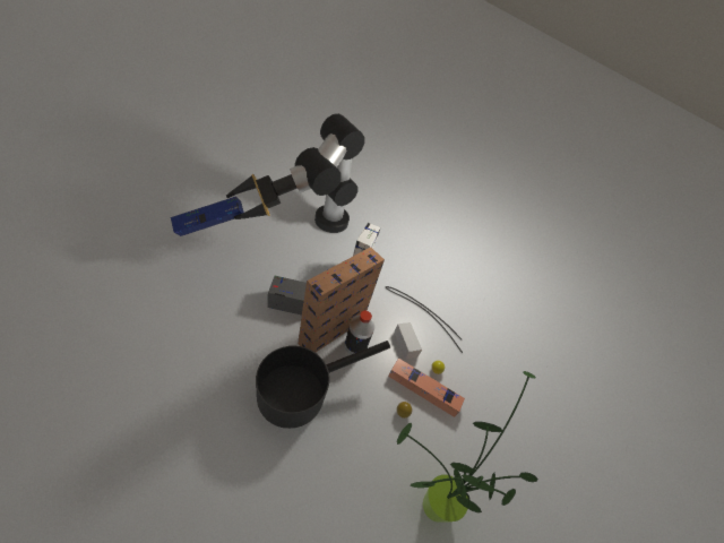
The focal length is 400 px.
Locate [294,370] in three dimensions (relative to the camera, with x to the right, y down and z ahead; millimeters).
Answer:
(-175, 257, 1046)

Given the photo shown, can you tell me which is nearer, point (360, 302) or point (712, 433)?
point (360, 302)

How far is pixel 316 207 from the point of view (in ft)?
4.902

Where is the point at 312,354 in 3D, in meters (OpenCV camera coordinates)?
(-0.122, 0.205, 0.996)

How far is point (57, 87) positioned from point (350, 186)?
137.6 cm

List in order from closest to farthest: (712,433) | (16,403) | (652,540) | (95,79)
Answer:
1. (16,403)
2. (652,540)
3. (712,433)
4. (95,79)

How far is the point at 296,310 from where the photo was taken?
1154 millimetres

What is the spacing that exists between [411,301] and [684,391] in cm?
89.6

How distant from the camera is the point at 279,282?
114.3cm

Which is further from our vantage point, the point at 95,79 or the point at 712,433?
the point at 95,79

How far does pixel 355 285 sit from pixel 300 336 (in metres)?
0.221

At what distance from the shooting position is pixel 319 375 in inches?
40.30

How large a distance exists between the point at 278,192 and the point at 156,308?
0.456 metres

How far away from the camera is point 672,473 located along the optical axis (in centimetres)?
106.7

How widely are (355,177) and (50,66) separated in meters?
1.442

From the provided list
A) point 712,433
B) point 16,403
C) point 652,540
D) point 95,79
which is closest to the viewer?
point 16,403

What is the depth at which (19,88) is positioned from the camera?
63.80 inches

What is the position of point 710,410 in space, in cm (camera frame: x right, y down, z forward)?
(106.5, 42.3, 123.1)

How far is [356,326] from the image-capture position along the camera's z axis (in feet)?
3.407

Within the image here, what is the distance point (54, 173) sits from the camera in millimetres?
1349

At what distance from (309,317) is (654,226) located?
1.761 meters

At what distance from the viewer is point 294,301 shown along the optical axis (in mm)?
1124

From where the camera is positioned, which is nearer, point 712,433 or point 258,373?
point 258,373
